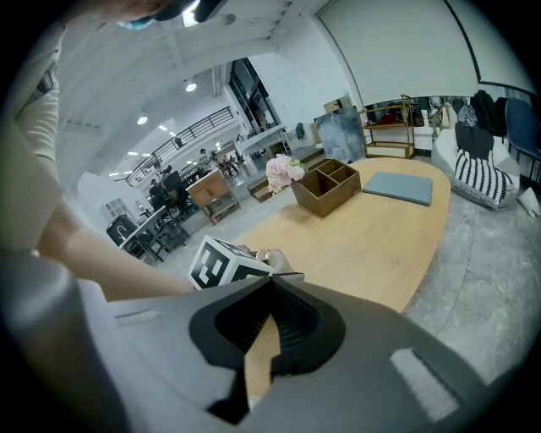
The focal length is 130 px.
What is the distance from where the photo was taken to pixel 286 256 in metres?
0.326

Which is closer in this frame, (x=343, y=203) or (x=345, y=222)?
(x=345, y=222)

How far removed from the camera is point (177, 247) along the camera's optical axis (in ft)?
6.858

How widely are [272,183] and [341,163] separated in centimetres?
26.1

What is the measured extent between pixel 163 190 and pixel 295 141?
3282mm

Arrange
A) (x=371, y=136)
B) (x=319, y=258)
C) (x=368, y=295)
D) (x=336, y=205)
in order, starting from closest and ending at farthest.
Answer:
1. (x=368, y=295)
2. (x=319, y=258)
3. (x=336, y=205)
4. (x=371, y=136)

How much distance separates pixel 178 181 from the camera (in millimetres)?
2408

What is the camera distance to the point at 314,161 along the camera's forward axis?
2.066m

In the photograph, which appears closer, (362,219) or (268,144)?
(362,219)

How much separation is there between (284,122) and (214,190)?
106.57 inches

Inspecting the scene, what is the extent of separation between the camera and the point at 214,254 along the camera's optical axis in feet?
0.465

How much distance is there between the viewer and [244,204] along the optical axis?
2155mm

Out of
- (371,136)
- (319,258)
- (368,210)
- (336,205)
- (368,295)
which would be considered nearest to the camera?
(368,295)

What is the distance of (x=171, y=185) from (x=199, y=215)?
3.635 ft

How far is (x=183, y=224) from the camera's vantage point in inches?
84.97

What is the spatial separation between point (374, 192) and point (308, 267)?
318mm

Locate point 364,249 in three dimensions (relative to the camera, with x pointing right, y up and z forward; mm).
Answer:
(200, -75, 235)

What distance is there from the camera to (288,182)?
399mm

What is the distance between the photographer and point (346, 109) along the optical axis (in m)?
1.252

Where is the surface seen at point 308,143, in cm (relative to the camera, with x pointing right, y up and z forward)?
(80.8, 161.1, 258.6)

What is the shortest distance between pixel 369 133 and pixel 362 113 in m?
0.301

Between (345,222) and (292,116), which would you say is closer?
(345,222)

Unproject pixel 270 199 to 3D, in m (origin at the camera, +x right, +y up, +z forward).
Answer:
(-0.028, 0.233, 1.837)
